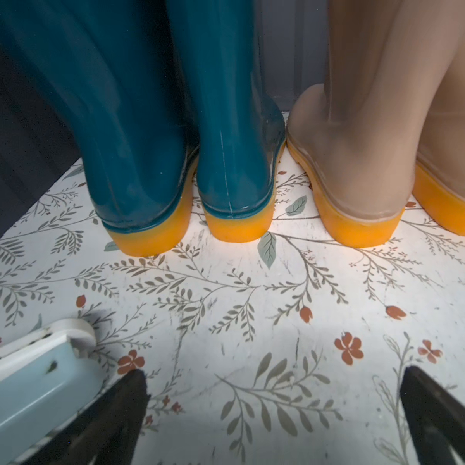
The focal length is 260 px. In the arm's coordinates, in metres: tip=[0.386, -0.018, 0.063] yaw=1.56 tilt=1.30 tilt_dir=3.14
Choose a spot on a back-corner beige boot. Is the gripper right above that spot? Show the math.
Back-corner beige boot: pixel (355, 120)
Spot straight below the gripper: (275, 419)
Gap right in the image ≈ 0.053 m
Gap up in the image ≈ 0.123 m
Image right, in the arm's axes = (cos(yaw), sin(yaw)) = (cos(1.56), sin(1.56)) = (0.011, 1.000)
Image up, in the arm's axes = (-sin(yaw), cos(yaw)) = (-1.000, 0.011)
Move = gap right * image right + gap up * image up = 0.053 * (0.011, 1.000) + 0.123 * (-1.000, 0.011) = (-0.122, 0.054) m
New position = tip + move = (0.386, -0.018) + (-0.122, 0.054) = (0.264, 0.036) m
Distance to move = sqrt((-0.122)^2 + 0.054^2) = 0.133 m
Lined up (within 0.02 m)? 0.133 >= 0.02, so no
